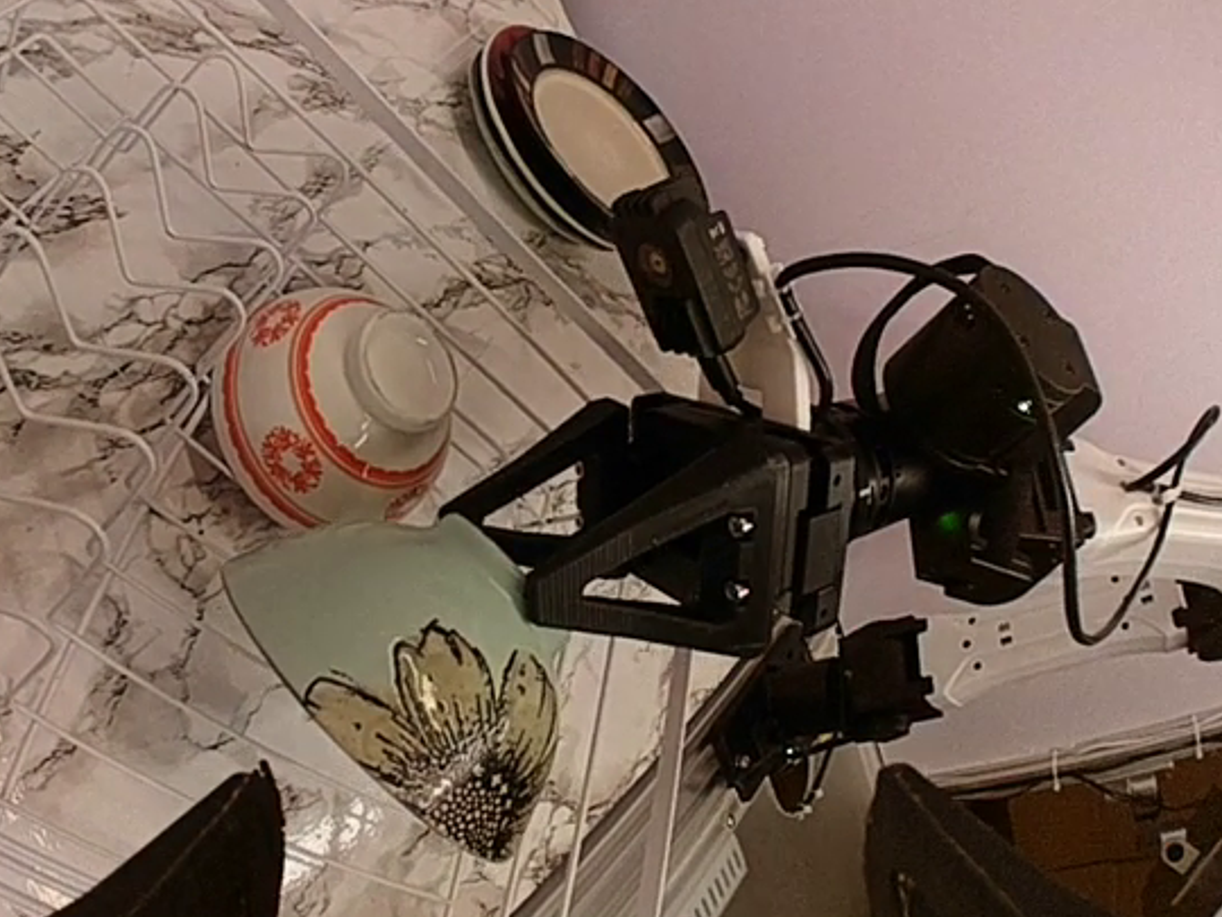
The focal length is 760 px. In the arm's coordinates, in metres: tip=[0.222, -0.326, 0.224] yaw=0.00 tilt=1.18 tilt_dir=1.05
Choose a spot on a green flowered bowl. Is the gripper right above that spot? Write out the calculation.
Green flowered bowl: pixel (392, 623)
Going straight down, the gripper lands at: (98, 769)
Error right in the picture: about 0.024 m
Error up in the picture: about 0.044 m
Picture right, in the arm's axes = (cos(yaw), sin(yaw)) = (cos(0.00), sin(0.00)) = (1.000, 0.000)
Picture up, in the arm's axes = (-sin(yaw), cos(yaw)) = (0.000, 1.000)
Move = error right * picture right + error up * picture up = 0.024 * (1.000, 0.000) + 0.044 * (0.000, 1.000) = (0.024, 0.044) m
Goal = tip + move = (0.222, -0.326) + (0.024, 0.044) = (0.246, -0.282) m
Distance to move = sqrt(0.024^2 + 0.044^2) = 0.050 m
Lined up (within 0.02 m)? 0.050 >= 0.02, so no
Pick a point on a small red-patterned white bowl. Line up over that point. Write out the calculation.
Small red-patterned white bowl: pixel (336, 386)
Going straight down, the gripper lands at: (98, 769)
Error right in the picture: about 0.041 m
Error up in the picture: about 0.146 m
Picture right, in the arm's axes = (cos(yaw), sin(yaw)) = (cos(0.00), sin(0.00)) = (1.000, 0.000)
Picture up, in the arm's axes = (-sin(yaw), cos(yaw)) = (0.000, 1.000)
Move = error right * picture right + error up * picture up = 0.041 * (1.000, 0.000) + 0.146 * (0.000, 1.000) = (0.041, 0.146) m
Goal = tip + move = (0.222, -0.326) + (0.041, 0.146) = (0.263, -0.180) m
Distance to move = sqrt(0.041^2 + 0.146^2) = 0.152 m
Lined up before the move (within 0.02 m)? 0.152 >= 0.02, so no
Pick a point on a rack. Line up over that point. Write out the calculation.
Rack: pixel (75, 186)
Going straight down, the gripper lands at: (98, 769)
Error right in the picture: about -0.074 m
Error up in the picture: about 0.230 m
Picture right, in the arm's axes = (cos(yaw), sin(yaw)) = (cos(0.00), sin(0.00)) = (1.000, 0.000)
Picture up, in the arm's axes = (-sin(yaw), cos(yaw)) = (0.000, 1.000)
Move = error right * picture right + error up * picture up = -0.074 * (1.000, 0.000) + 0.230 * (0.000, 1.000) = (-0.074, 0.230) m
Goal = tip + move = (0.222, -0.326) + (-0.074, 0.230) = (0.148, -0.096) m
Distance to move = sqrt((-0.074)^2 + 0.230^2) = 0.242 m
Lined up before the move (within 0.02 m)? 0.242 >= 0.02, so no
